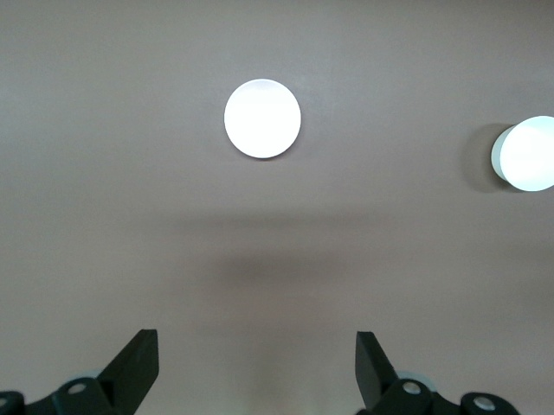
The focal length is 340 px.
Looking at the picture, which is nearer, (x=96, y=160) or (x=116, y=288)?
(x=96, y=160)

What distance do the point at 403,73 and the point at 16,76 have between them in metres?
0.638

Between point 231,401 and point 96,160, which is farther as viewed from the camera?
point 231,401

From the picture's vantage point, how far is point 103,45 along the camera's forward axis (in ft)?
1.770

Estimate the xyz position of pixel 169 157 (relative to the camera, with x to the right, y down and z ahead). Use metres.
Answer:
(-0.192, -0.093, 0.581)

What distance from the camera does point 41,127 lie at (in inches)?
22.39

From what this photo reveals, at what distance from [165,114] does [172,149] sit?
58 mm

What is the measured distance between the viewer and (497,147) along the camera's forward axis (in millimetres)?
561

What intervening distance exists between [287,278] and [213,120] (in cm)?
31.0

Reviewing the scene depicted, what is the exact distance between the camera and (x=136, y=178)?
58.9 cm

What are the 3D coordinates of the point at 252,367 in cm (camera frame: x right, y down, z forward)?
(-5.4, 30.7, 65.4)

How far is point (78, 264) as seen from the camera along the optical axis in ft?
2.033

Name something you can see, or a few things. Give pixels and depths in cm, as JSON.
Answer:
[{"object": "white bowl", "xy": [528, 153], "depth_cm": 55.0}]

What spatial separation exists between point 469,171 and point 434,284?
0.215 m

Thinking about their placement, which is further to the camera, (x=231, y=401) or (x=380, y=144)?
(x=231, y=401)

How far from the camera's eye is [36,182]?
1.934 ft

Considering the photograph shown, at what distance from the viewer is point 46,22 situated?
532mm

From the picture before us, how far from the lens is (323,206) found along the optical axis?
59.5cm
